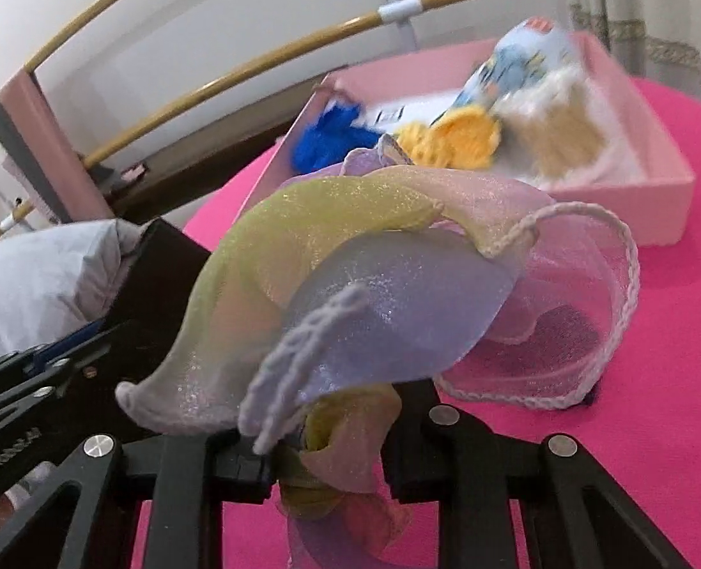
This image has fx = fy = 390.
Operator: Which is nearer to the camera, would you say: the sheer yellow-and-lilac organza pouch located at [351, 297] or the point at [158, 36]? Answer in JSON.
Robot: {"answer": "sheer yellow-and-lilac organza pouch located at [351, 297]"}
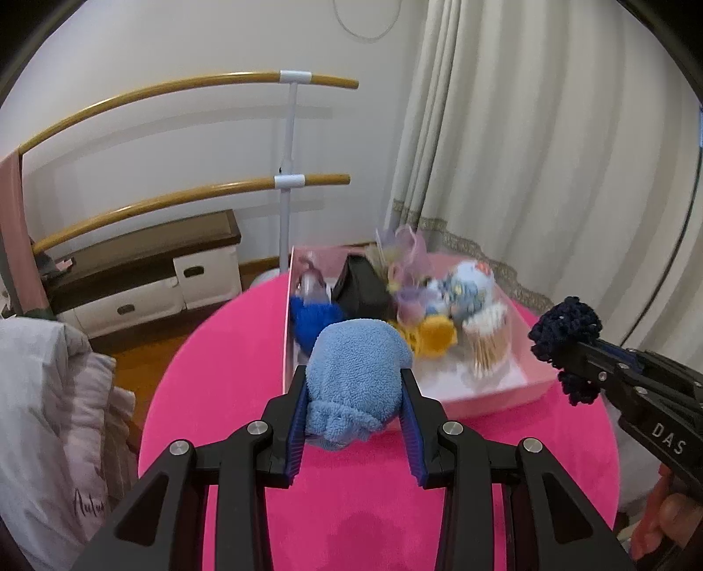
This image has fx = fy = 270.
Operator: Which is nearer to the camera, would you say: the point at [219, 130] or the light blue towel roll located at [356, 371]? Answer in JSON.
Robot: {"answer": "light blue towel roll located at [356, 371]"}
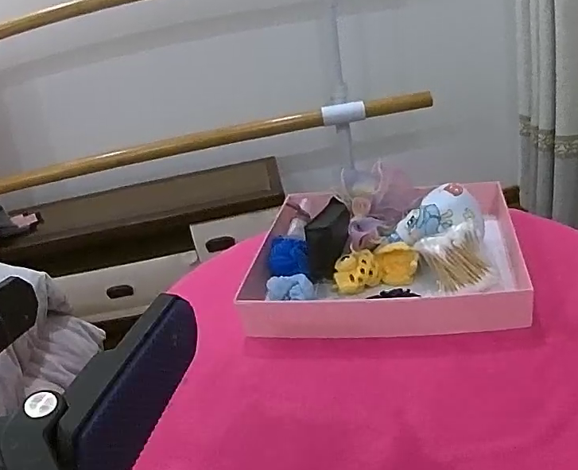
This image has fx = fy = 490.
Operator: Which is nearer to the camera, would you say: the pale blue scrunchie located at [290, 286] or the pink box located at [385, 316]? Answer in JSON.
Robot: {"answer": "pink box"}
